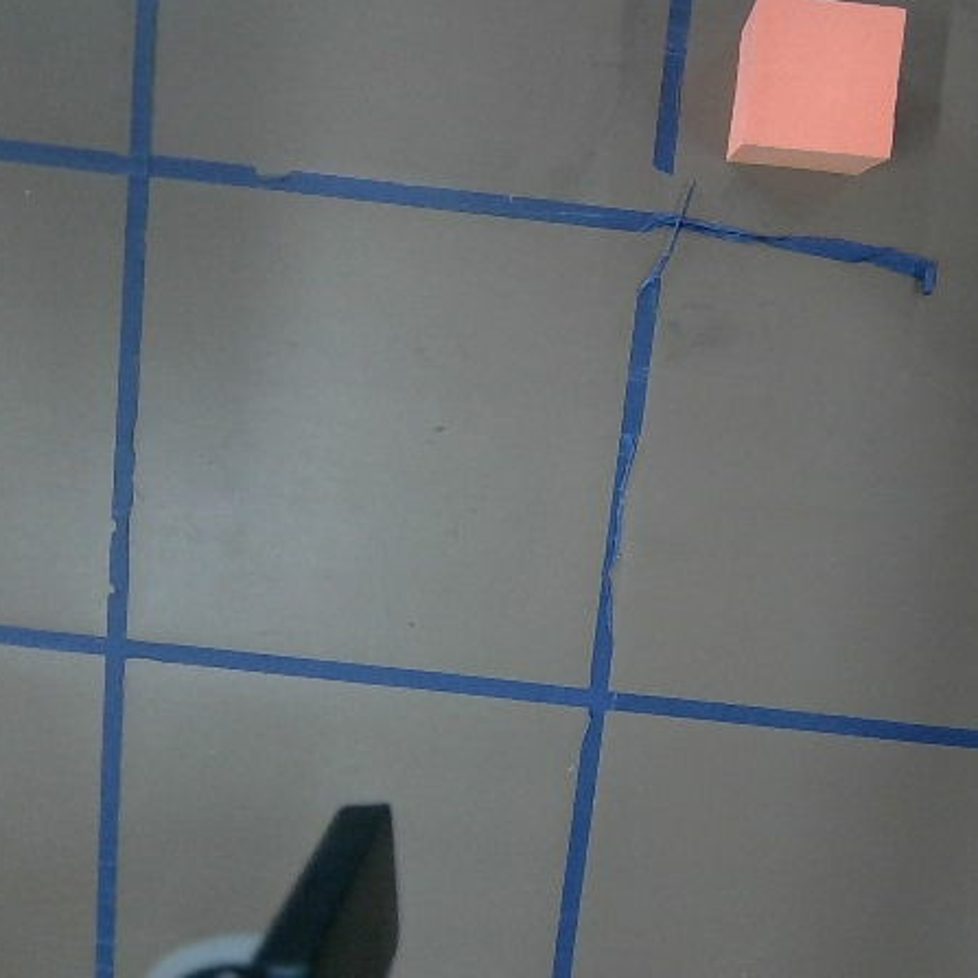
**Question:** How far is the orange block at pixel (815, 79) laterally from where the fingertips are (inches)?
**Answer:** Best guess: 2.5 inches to the right.

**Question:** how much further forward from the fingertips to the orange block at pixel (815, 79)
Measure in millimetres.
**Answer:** 275 millimetres ahead.

